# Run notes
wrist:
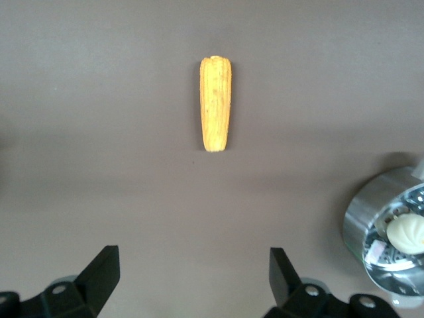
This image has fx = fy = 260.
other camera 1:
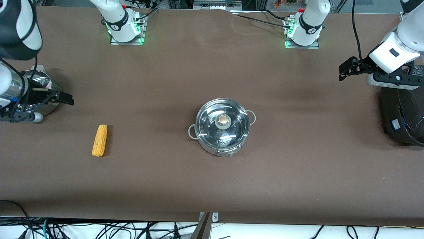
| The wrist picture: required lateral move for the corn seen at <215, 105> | right |
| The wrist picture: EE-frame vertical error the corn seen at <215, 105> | up by 118 mm |
